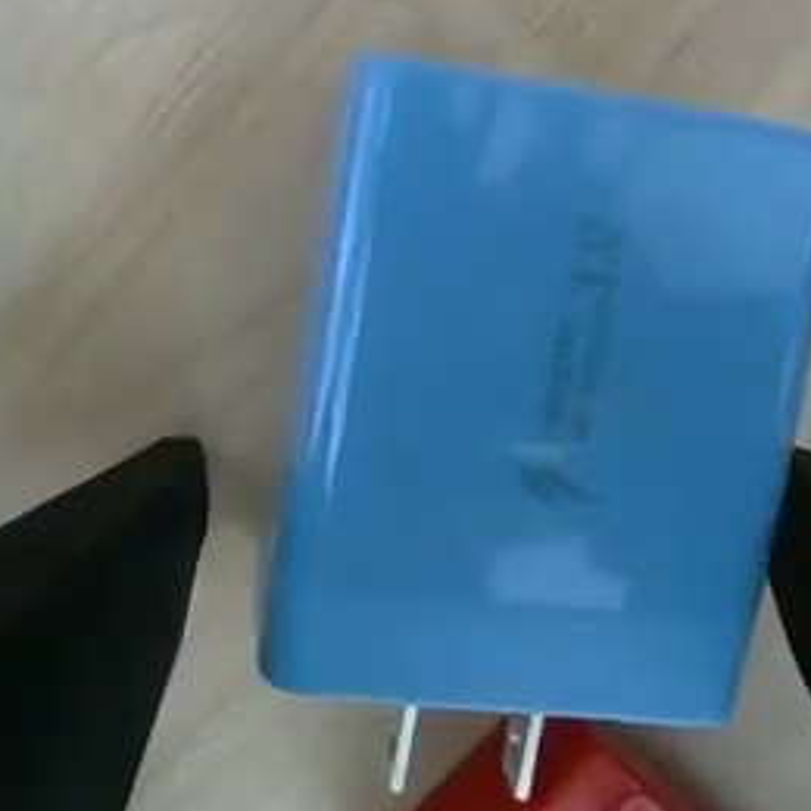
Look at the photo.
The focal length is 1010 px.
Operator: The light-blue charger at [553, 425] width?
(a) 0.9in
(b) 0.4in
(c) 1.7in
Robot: (c) 1.7in
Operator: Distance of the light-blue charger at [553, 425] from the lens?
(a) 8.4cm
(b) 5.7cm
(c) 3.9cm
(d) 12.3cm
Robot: (a) 8.4cm
